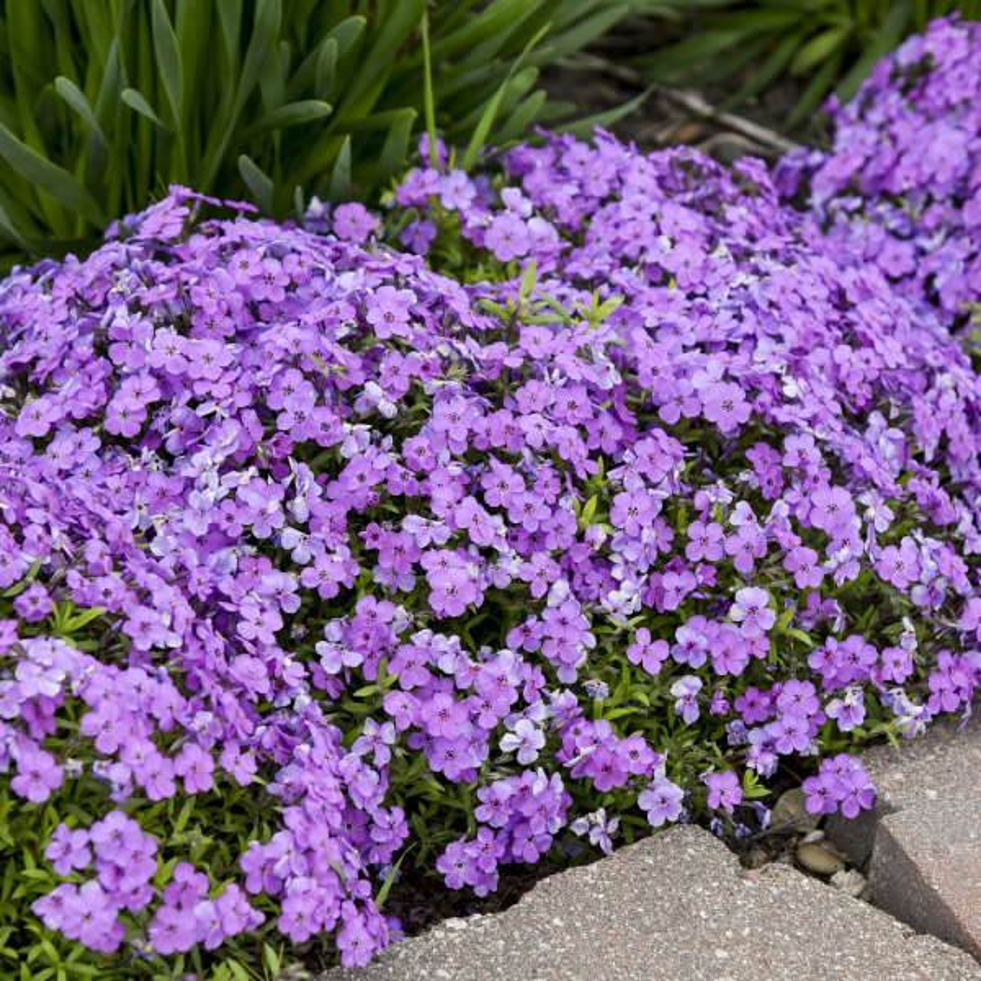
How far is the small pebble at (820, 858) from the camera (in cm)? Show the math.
Endpoints: (797, 850), (844, 869)
Actual size ≈ 9.1 cm
Size in pixels = √((844 − 797)² + (869 − 850)²) = 51 px
Focal length ≈ 1390 px
Depth = focal length × actual size ÷ size in pixels = 1390 × 9.1 ÷ 51 = 248.0 cm
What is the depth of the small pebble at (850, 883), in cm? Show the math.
Endpoints: (831, 876), (863, 894)
Actual size ≈ 6.3 cm
Size in pixels = √((863 − 831)² + (894 − 876)²) = 37 px
Depth = focal length × actual size ÷ size in pixels = 1390 × 6.3 ÷ 37 = 236.7 cm
